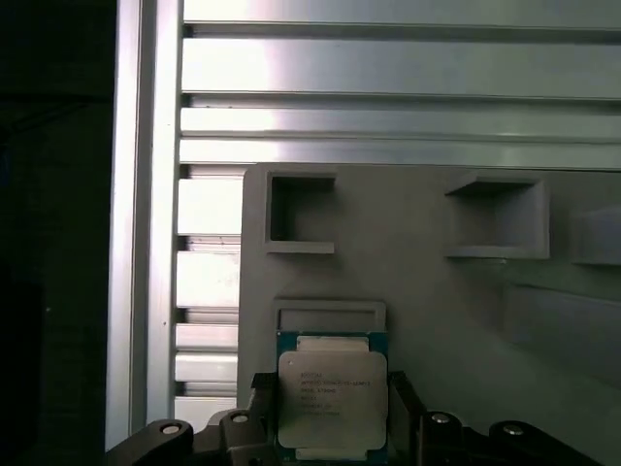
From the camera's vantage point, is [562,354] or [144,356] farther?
[144,356]

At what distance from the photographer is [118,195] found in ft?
0.69

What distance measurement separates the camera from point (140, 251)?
21.3 centimetres

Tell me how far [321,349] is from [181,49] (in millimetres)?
180

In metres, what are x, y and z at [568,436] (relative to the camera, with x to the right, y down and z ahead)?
(0.138, 0.106, 0.203)

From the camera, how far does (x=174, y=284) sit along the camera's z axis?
0.21m

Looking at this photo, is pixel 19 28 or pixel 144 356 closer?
pixel 144 356

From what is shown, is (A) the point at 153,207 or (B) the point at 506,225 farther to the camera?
(A) the point at 153,207

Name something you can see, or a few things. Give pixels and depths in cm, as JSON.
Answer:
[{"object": "cpu", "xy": [332, 397], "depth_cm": 15.1}]

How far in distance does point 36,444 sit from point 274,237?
1.26 m

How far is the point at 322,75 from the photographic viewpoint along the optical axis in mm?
215

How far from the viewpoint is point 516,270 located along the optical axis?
8.08 inches

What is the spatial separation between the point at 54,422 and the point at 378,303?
47.52 inches

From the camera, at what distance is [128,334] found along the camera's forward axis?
0.693ft

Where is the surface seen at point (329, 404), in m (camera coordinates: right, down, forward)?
(0.008, 0.066, 0.151)

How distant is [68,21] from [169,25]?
1139 millimetres

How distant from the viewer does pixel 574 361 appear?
0.501 ft

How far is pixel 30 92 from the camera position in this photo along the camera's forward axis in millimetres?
1055
